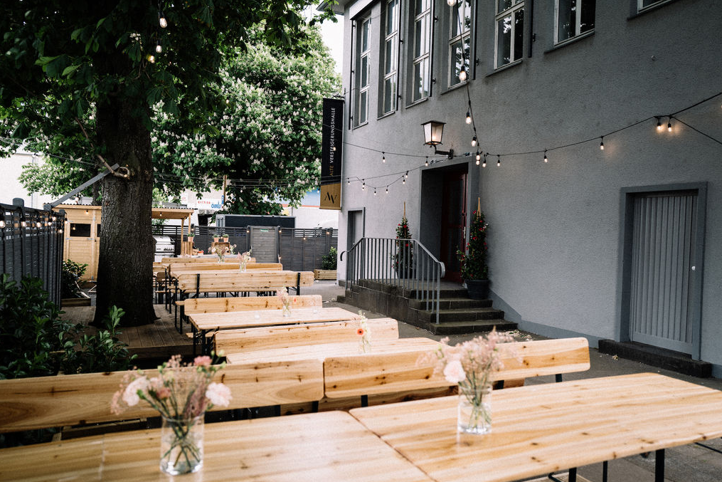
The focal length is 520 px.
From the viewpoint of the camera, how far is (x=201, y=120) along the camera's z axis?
6.82 metres

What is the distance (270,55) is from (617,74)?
1637 cm

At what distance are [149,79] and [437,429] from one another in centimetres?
453

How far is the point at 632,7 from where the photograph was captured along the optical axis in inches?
254

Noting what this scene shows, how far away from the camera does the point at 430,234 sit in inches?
421

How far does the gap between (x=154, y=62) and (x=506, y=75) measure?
5667mm

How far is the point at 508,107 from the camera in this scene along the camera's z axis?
8483mm

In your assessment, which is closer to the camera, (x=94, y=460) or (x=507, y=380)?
(x=94, y=460)

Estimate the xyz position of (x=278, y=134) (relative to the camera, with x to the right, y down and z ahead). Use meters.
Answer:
(-3.26, -4.19, 20.54)

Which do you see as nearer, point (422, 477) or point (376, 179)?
point (422, 477)

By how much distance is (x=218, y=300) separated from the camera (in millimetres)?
5475

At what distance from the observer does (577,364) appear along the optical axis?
11.1ft

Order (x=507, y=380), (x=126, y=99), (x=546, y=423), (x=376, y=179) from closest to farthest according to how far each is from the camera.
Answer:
1. (x=546, y=423)
2. (x=507, y=380)
3. (x=126, y=99)
4. (x=376, y=179)

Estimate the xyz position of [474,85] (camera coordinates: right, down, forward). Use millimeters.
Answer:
(2022, -2755, 9218)

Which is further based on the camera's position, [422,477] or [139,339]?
[139,339]

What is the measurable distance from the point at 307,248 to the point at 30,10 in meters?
15.9

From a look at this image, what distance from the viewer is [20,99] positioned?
593 centimetres

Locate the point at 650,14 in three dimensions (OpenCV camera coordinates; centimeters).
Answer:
(349, -273, 625)

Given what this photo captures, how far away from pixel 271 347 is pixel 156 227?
1754 cm

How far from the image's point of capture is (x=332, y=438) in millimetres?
1889

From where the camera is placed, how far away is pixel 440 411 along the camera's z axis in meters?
2.18

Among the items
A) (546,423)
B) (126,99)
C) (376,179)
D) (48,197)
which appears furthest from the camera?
(48,197)

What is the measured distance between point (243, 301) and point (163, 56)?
8.85 ft
